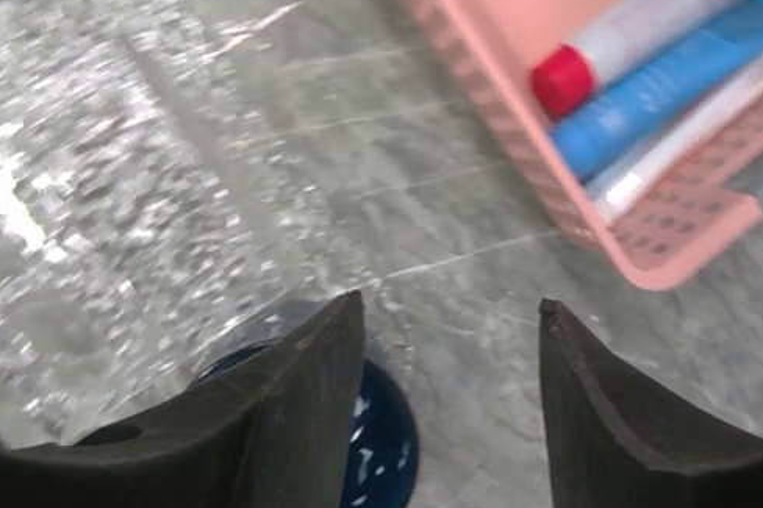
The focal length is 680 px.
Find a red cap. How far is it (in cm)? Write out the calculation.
Position in the image: (560, 77)
Edges: (538, 101), (585, 63)
Apparent size = √((585 - 538)² + (101 - 63)²) = 60 px
Physical size ≈ 2.8 cm
Distance = focal length × physical size / apparent size = 680 × 2.8 / 60 = 31.7 cm
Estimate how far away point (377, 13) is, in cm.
31.8
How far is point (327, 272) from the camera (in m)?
0.32
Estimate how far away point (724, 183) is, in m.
0.31
